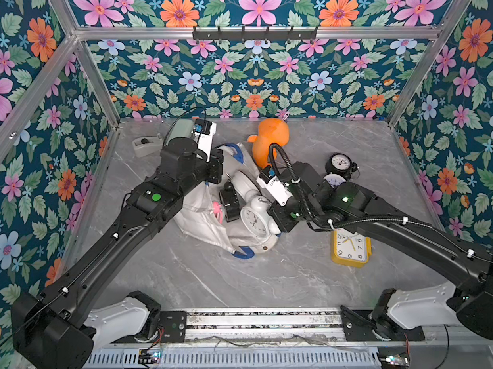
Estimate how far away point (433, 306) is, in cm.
52.7
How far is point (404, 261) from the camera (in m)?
0.865
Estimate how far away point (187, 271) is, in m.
0.853
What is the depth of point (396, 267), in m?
0.856
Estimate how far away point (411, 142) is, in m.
1.152
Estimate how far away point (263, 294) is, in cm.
81.4
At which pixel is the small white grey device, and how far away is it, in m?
(143, 148), 1.093 m
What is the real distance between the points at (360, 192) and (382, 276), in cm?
47.0
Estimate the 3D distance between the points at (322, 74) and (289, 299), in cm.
77.8
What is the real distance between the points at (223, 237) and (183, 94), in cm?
63.9
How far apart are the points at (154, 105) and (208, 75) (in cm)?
28.1
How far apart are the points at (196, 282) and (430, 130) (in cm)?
94.7
